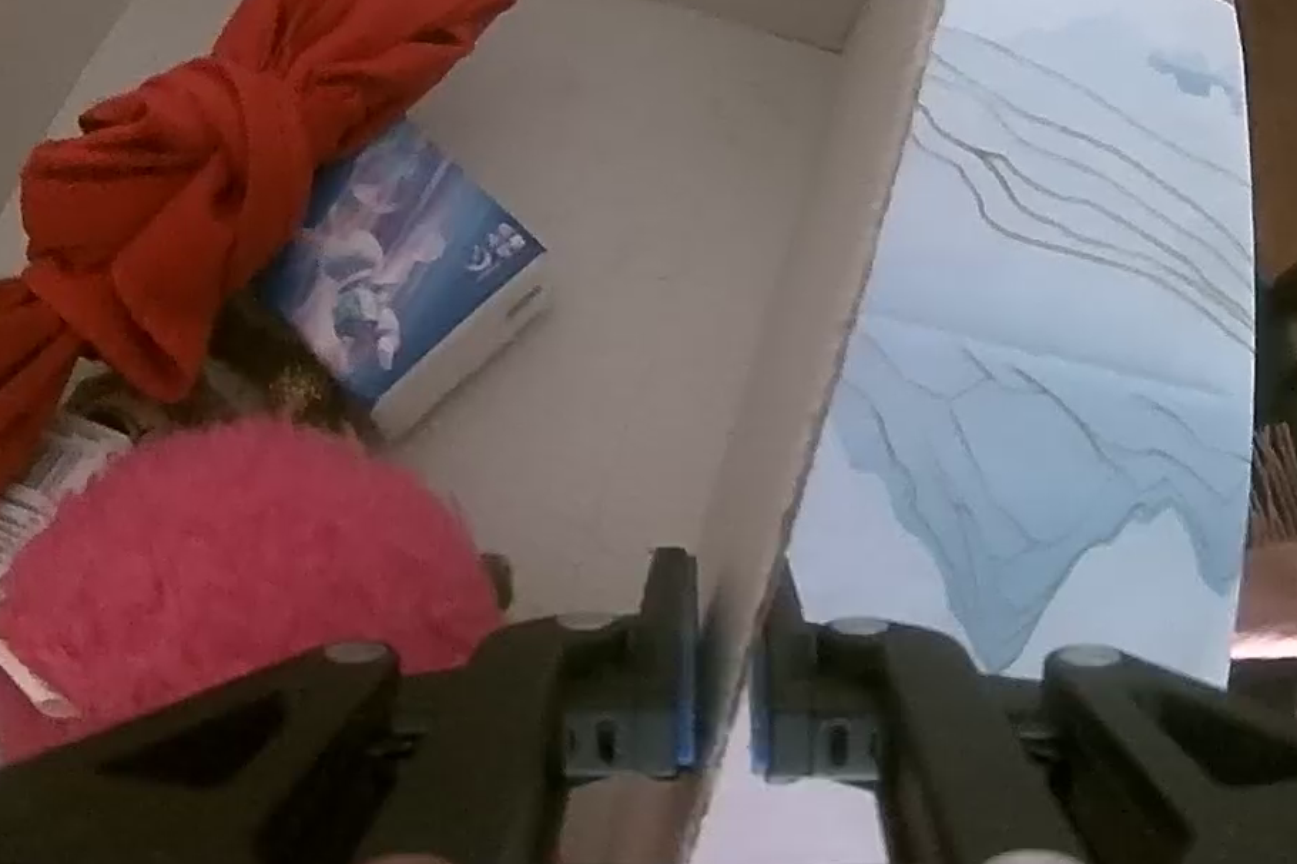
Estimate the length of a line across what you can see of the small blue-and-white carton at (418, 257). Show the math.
Real span ~ 4.4 cm
Opposite edges: (316, 355), (488, 192)
Apparent span = sqrt((488 - 316)**2 + (355 - 192)**2) = 237 px
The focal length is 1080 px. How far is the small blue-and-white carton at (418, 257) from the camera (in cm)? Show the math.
Distance = focal length * real span / apparent span = 1080 * 4.4 / 237 = 20.1 cm
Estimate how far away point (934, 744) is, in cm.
7.7
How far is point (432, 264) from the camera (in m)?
0.194
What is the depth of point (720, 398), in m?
0.220
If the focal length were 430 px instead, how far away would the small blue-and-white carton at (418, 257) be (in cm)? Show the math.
Distance = focal length * real span / apparent span = 430 * 4.4 / 237 = 8.0 cm
